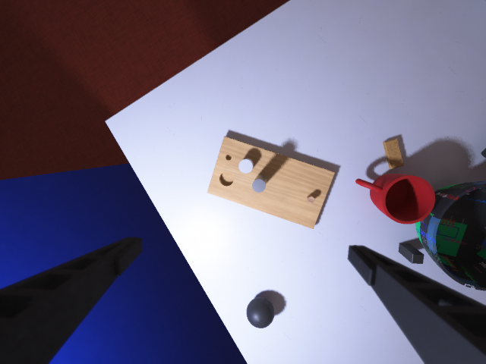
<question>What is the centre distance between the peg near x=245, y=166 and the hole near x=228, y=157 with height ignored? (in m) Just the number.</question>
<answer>0.039</answer>
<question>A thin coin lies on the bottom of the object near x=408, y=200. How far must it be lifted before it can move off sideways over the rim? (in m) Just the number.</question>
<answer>0.072</answer>
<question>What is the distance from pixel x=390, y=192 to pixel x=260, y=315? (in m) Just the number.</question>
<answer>0.338</answer>
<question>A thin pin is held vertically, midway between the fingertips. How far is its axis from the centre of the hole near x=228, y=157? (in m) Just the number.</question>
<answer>0.079</answer>
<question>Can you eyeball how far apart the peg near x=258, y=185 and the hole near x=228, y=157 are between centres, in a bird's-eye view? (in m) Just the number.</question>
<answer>0.077</answer>
